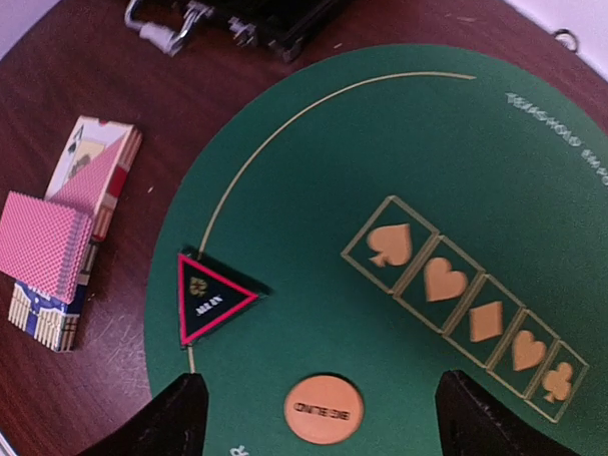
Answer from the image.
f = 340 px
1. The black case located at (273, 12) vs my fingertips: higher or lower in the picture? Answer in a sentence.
In the picture, the black case located at (273, 12) appears higher than the fingertips.
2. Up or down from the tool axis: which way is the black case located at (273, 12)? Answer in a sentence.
The gripper should go up.
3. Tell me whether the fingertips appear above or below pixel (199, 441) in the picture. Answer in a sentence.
In the picture, the fingertips are above pixel (199, 441).
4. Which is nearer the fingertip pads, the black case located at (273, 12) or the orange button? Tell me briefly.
Should be the orange button.
